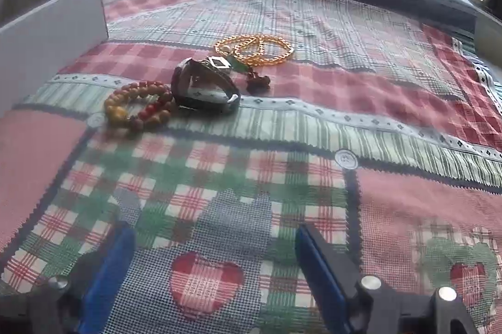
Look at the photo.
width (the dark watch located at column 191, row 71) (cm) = 6.9
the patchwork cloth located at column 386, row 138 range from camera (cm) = 25.4
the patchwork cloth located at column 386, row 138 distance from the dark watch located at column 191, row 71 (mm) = 215
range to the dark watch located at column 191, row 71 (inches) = 11.3
